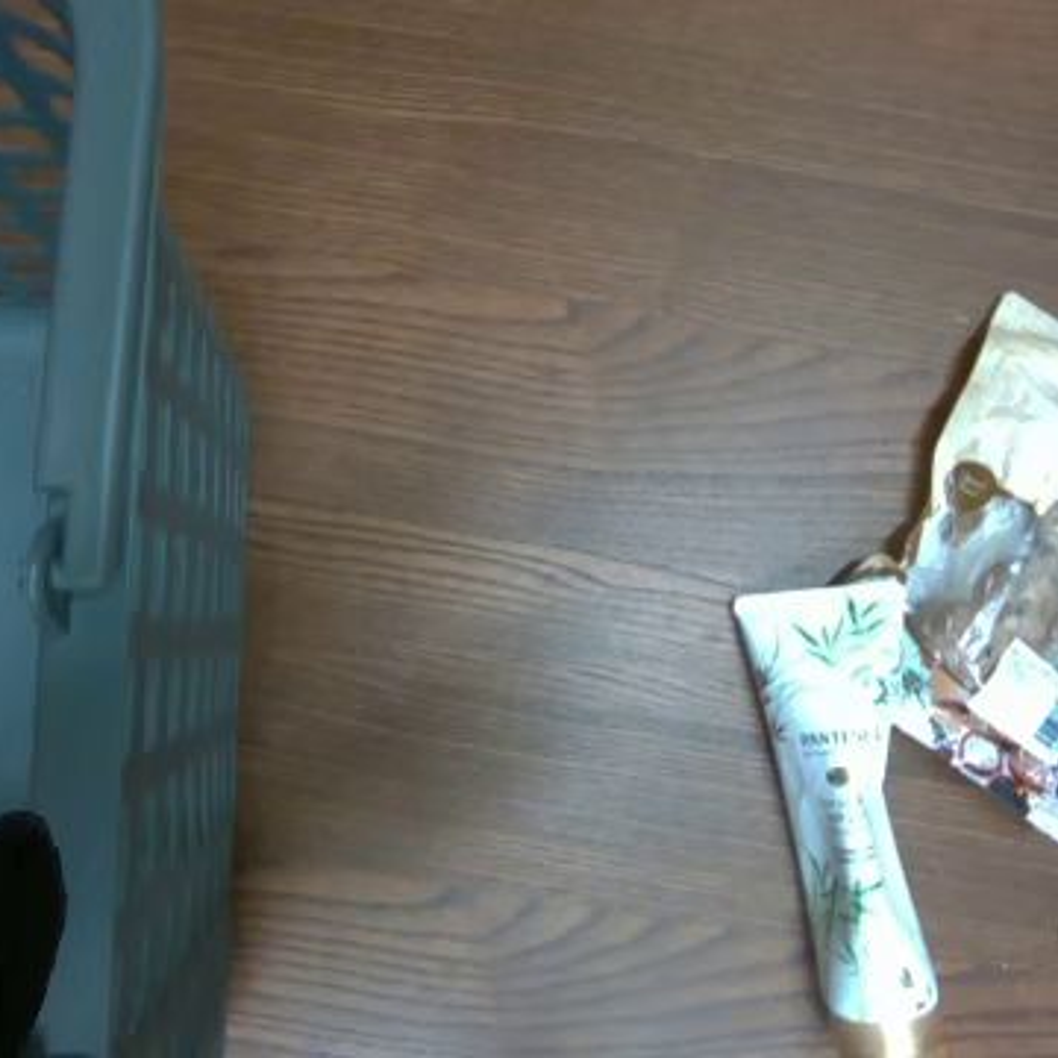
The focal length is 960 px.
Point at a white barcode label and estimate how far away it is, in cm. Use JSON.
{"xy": [1030, 700], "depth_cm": 43.6}
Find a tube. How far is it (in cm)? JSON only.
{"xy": [833, 656], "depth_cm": 43.3}
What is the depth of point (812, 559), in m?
0.468
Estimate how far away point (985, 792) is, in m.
0.463
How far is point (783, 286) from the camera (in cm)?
48.0
